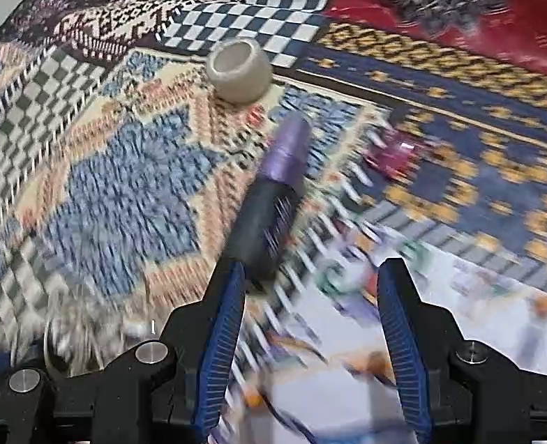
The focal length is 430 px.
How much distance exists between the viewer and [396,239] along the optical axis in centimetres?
18.6

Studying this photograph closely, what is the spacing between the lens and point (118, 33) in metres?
0.367

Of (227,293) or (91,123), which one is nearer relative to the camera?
(227,293)

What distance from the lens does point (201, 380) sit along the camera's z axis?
7.9 centimetres

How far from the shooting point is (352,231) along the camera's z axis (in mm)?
195

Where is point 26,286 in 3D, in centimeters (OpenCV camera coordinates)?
(-16.5, 4.8, 25.2)

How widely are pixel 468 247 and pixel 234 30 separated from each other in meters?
0.225

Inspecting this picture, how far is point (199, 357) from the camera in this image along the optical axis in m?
0.084

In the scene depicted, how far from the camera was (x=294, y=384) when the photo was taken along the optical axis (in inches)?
6.86

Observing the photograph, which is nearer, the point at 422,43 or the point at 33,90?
the point at 422,43

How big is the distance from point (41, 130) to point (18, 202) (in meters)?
0.073

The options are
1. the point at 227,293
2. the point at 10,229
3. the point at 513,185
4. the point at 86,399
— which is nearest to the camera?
the point at 86,399

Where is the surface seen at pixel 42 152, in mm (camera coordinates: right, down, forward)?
(-192, -51, 318)

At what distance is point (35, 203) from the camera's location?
289mm

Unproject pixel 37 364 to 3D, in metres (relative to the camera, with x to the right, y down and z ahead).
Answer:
(-0.105, 0.066, 0.164)

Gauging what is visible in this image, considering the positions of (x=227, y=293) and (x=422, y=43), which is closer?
(x=227, y=293)

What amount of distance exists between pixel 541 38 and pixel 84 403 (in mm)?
312

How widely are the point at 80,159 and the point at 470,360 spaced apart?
11.42 inches

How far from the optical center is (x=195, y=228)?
226 mm

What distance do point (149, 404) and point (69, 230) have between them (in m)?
0.220

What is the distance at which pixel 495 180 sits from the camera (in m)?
0.179

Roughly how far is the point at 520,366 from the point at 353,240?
0.305 feet

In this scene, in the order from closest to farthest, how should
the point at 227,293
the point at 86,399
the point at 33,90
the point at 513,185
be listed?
the point at 86,399, the point at 227,293, the point at 513,185, the point at 33,90
